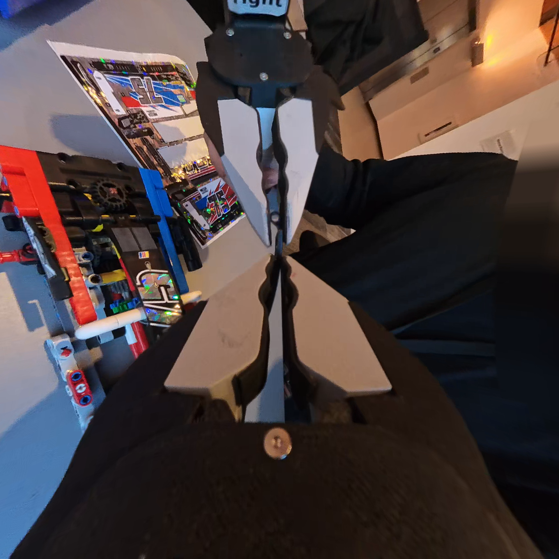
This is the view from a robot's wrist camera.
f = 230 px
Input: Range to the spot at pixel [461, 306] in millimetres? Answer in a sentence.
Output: Measured from the camera, the spot at pixel [461, 306] is 277 millimetres away.
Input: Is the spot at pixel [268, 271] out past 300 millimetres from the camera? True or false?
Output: False
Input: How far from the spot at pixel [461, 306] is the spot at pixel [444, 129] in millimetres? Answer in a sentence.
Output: The spot at pixel [444, 129] and the spot at pixel [461, 306] are 5667 millimetres apart.
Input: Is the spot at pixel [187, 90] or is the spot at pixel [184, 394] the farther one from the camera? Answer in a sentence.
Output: As for the spot at pixel [187, 90] and the spot at pixel [184, 394], the farther away is the spot at pixel [187, 90].
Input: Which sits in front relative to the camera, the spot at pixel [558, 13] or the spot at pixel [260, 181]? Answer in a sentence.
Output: The nearer to the camera, of the spot at pixel [558, 13] and the spot at pixel [260, 181], is the spot at pixel [260, 181].
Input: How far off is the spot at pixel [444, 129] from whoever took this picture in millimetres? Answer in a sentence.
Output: From the viewpoint of this photo, the spot at pixel [444, 129] is 4318 millimetres away.
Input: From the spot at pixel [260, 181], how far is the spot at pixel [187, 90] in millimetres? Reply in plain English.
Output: Straight-line distance, the spot at pixel [260, 181] to the spot at pixel [187, 90]: 258 millimetres.
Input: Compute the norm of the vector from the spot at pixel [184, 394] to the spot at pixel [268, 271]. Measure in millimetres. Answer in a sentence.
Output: In the real scene, the spot at pixel [184, 394] and the spot at pixel [268, 271] are separated by 66 millimetres, point to point.
